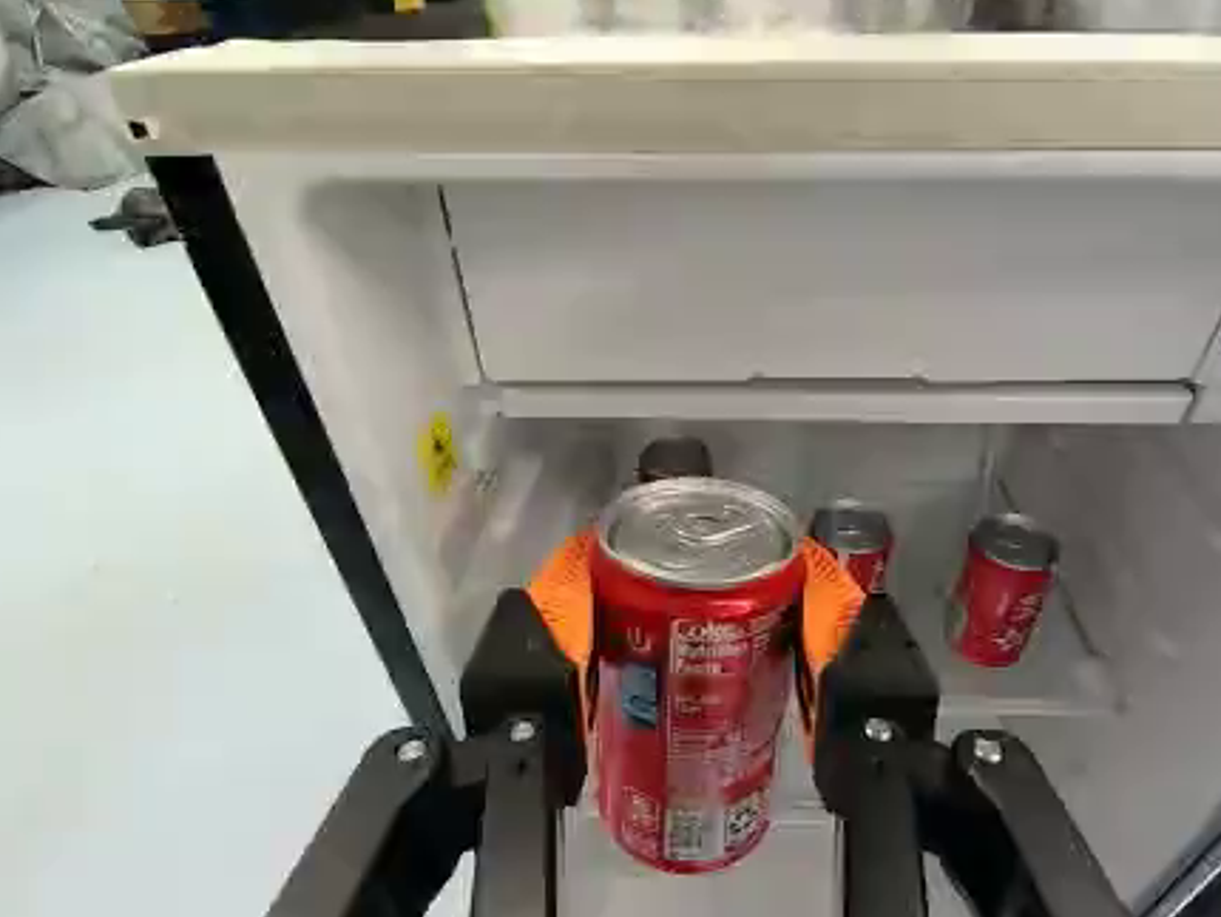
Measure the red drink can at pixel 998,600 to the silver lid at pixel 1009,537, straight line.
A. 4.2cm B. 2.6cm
A

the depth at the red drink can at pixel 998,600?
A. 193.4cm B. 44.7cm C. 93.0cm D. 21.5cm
B

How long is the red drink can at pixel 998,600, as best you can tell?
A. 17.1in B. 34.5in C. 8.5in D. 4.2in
D

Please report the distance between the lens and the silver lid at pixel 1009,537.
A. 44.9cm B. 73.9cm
A

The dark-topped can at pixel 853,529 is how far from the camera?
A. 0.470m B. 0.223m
A

